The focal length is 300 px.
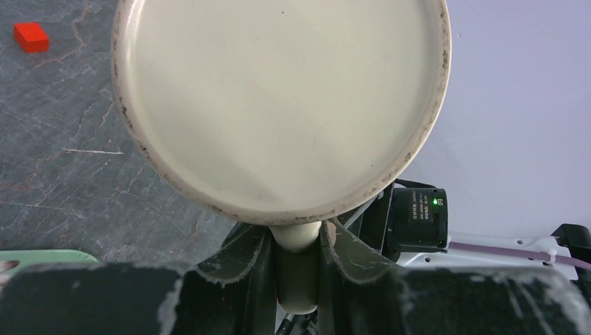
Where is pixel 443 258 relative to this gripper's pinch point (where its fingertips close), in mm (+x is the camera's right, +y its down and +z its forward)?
(155, 78, 171)

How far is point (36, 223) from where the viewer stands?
0.340m

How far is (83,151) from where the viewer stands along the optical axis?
15.59 inches

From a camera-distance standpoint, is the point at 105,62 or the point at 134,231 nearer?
the point at 134,231

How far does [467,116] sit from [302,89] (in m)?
0.568

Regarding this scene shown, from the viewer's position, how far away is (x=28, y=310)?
0.031 meters

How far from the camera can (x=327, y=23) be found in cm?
9.1

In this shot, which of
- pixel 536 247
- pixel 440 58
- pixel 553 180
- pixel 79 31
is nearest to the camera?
pixel 440 58

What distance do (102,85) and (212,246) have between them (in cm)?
29.1

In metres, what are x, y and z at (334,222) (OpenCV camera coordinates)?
(0.013, 0.020, 0.110)

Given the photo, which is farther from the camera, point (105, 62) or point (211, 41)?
point (105, 62)

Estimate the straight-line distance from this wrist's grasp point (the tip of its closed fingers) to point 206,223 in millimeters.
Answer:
368

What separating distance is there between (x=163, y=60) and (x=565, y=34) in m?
0.582

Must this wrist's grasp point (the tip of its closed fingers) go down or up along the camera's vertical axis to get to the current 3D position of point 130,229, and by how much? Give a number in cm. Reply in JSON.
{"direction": "down", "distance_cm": 6.3}

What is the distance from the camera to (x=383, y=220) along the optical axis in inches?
10.90

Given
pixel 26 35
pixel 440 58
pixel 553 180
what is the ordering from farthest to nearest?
pixel 553 180 → pixel 26 35 → pixel 440 58

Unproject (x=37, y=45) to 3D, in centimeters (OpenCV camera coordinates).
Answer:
(-34.3, -16.1, 39.1)

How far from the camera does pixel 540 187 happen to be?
22.90 inches

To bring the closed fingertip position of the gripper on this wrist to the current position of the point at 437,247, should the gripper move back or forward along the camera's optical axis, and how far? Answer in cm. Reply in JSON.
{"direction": "forward", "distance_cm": 12.4}

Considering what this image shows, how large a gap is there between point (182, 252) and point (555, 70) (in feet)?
2.092

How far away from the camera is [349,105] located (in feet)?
0.298

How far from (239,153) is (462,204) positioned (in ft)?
2.289

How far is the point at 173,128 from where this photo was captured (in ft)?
0.304

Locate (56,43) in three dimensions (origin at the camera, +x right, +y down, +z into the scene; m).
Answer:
(-0.342, -0.175, 0.419)

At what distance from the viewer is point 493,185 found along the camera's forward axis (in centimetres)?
61.6

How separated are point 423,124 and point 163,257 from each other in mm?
423
